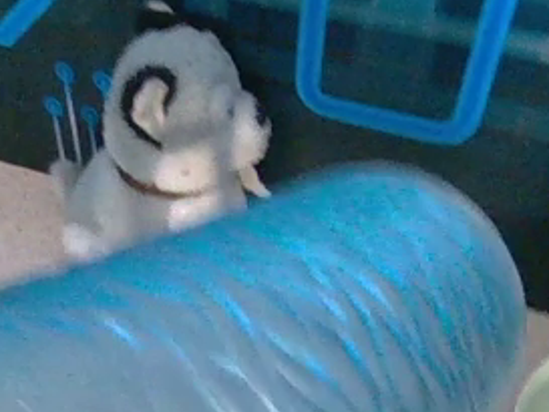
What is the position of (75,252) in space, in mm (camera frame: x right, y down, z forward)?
(-162, 37, 630)

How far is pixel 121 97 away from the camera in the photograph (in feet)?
1.649

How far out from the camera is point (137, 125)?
0.515 m

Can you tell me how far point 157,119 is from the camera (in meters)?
0.519

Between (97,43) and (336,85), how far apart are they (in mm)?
195

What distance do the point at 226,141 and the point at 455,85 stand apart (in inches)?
6.24

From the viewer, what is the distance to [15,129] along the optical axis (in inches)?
28.95

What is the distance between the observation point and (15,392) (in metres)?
0.079

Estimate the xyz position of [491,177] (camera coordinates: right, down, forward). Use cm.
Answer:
(15.6, -1.9, 59.7)

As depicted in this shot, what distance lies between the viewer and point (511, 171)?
588 millimetres

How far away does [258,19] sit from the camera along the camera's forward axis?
0.575 meters

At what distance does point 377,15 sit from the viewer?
54.4cm

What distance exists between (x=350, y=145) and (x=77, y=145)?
0.849ft

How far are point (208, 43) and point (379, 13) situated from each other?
0.375ft

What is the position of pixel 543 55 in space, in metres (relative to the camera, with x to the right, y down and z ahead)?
(0.166, -0.092, 0.525)

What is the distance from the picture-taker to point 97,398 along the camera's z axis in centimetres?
8.2

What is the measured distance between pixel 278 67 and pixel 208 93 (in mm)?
84
